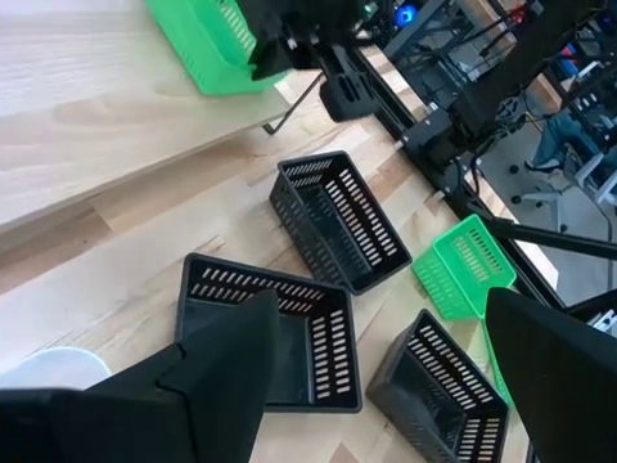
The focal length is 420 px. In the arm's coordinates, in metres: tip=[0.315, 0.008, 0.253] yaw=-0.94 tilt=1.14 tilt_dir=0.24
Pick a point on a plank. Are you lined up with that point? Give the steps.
Plank: at (67, 103)
Spot straight below the gripper: (109, 450)
Error right in the picture ≈ -0.115 m
Error up in the picture ≈ 0.221 m
Picture right, in the arm's axes = (cos(yaw), sin(yaw)) = (cos(-0.94), sin(-0.94)) = (0.590, -0.808)
Picture up, in the arm's axes = (-sin(yaw), cos(yaw)) = (0.808, 0.590)
Move = error right · picture right + error up · picture up = -0.115 · (0.590, -0.808) + 0.221 · (0.808, 0.590) = (0.111, 0.223) m
Target = tip + move = (0.315, 0.008) + (0.111, 0.223) = (0.426, 0.231) m
Distance to move = √(0.111² + 0.223²) = 0.249 m
Lined up (within 0.02 m)? 0.249 ≥ 0.02, so no
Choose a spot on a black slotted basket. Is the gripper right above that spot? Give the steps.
Black slotted basket: at (431, 391)
Spot straight below the gripper: (109, 450)
Error right in the picture ≈ 0.317 m
Error up in the picture ≈ 0.094 m
Picture right, in the arm's axes = (cos(yaw), sin(yaw)) = (cos(-0.94), sin(-0.94)) = (0.590, -0.808)
Picture up, in the arm's axes = (-sin(yaw), cos(yaw)) = (0.808, 0.590)
Move = error right · picture right + error up · picture up = 0.317 · (0.590, -0.808) + 0.094 · (0.808, 0.590) = (0.263, -0.201) m
Target = tip + move = (0.315, 0.008) + (0.263, -0.201) = (0.578, -0.193) m
Distance to move = √(0.263² + (-0.201)²) = 0.331 m
Lined up (within 0.02 m)? 0.331 ≥ 0.02, so no
